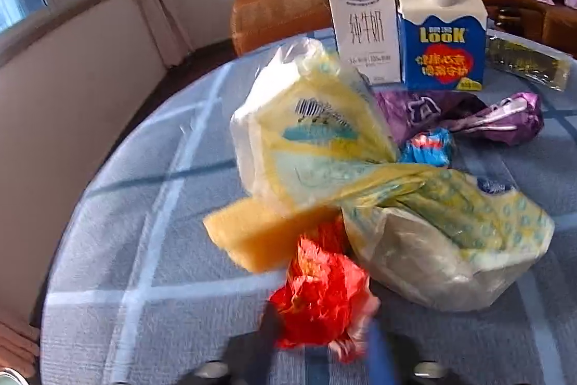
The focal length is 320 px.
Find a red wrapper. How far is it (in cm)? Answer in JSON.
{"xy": [323, 296], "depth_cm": 11.3}
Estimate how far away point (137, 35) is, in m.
1.601
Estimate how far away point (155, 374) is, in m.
0.135
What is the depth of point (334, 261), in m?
0.115
